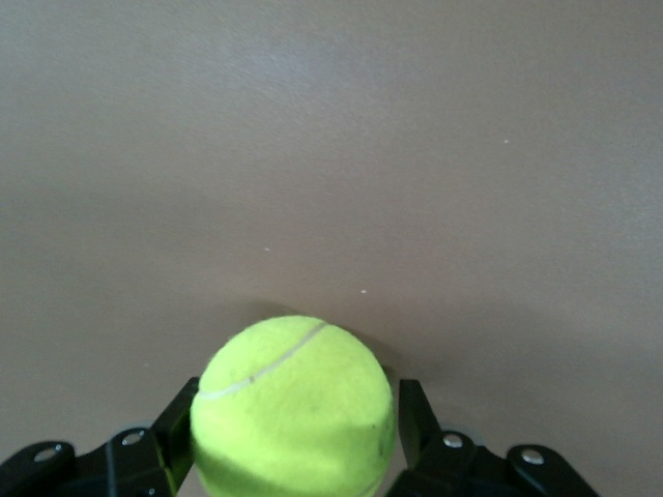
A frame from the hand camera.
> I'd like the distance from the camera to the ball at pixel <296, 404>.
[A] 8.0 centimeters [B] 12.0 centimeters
B
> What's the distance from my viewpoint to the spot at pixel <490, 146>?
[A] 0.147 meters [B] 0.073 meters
A
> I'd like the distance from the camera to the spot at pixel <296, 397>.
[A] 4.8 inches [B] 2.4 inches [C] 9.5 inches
A
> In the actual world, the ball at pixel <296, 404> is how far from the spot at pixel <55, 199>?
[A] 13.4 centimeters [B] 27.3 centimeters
A
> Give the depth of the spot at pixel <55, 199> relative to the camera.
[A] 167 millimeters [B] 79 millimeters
A
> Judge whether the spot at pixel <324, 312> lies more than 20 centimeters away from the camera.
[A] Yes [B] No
B
